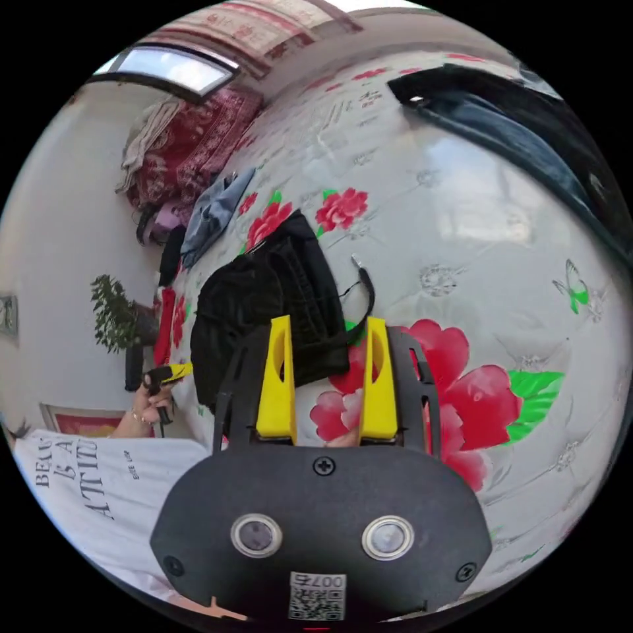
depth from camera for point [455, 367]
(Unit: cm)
13.2 cm
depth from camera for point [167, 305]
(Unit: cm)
69.2 cm
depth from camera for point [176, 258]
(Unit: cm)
76.0 cm
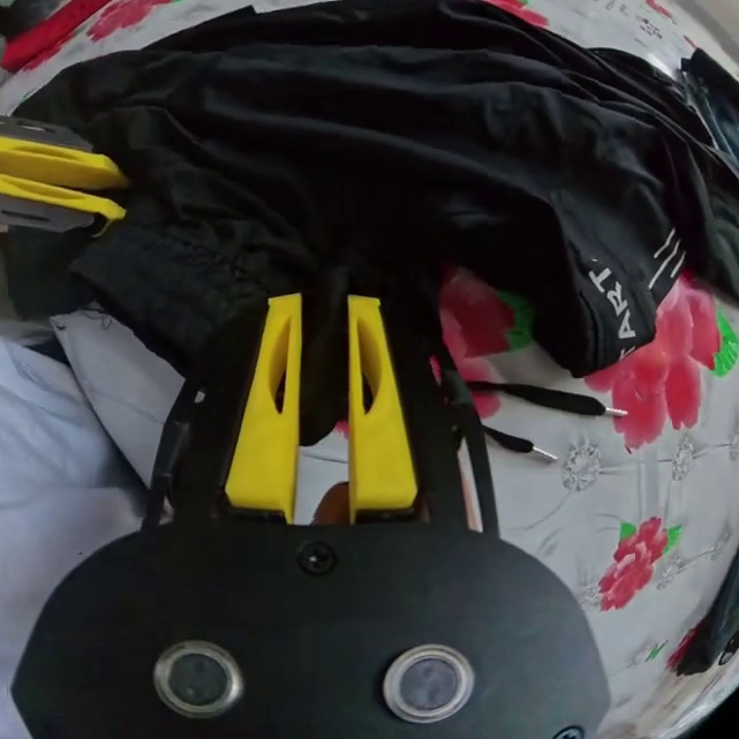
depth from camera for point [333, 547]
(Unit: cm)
5.2 cm
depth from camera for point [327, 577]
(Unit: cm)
4.8 cm
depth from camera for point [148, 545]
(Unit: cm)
4.5 cm
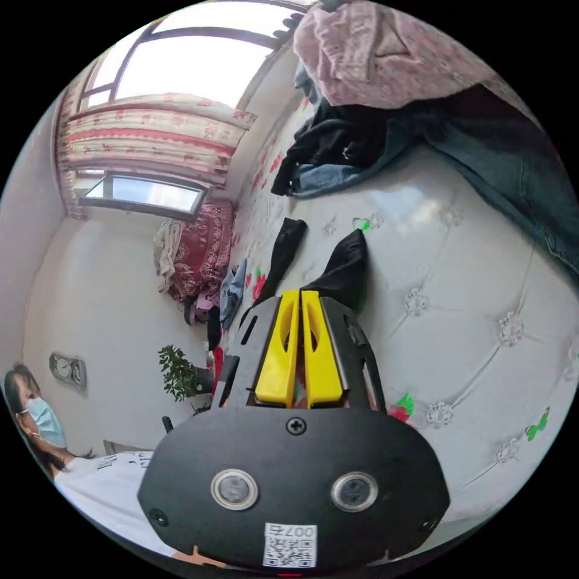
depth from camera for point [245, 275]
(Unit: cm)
85.6 cm
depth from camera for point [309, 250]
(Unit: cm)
39.8 cm
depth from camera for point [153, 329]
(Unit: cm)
134.0 cm
